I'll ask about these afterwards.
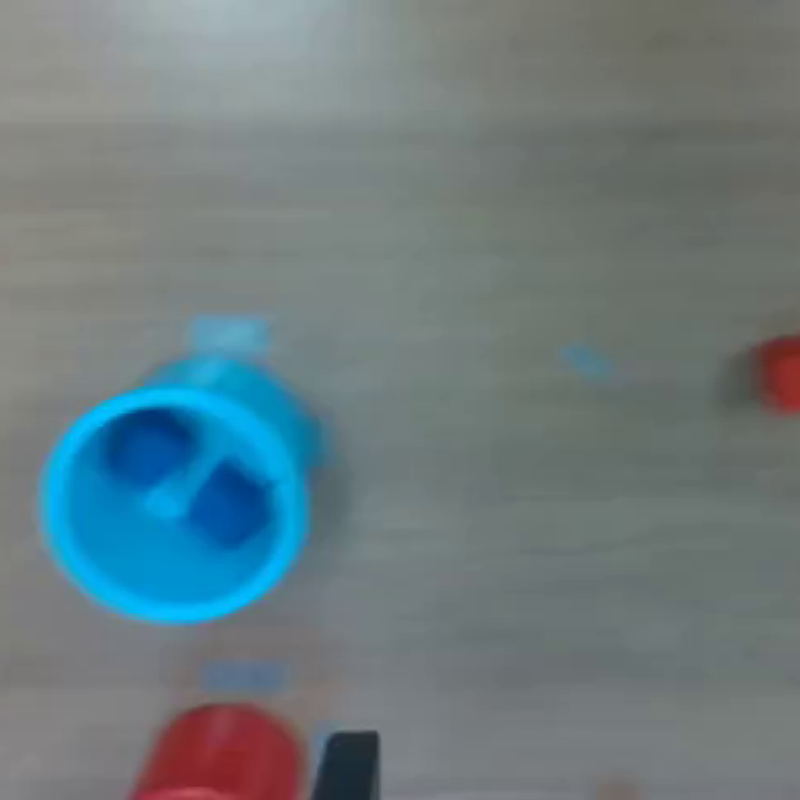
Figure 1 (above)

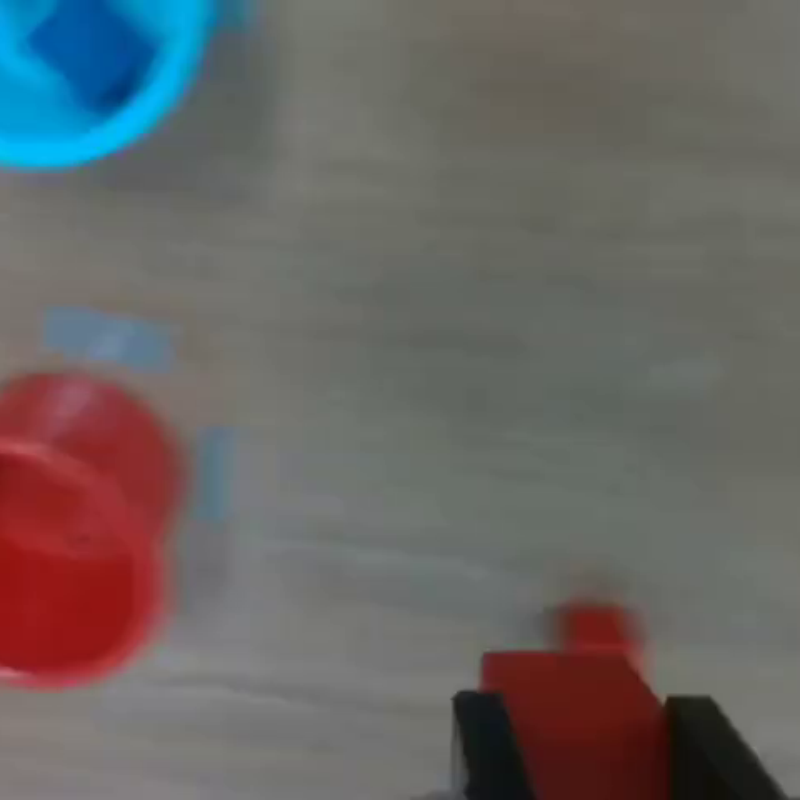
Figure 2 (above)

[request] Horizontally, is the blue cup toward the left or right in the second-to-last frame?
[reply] Left
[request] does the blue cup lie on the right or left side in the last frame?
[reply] Left
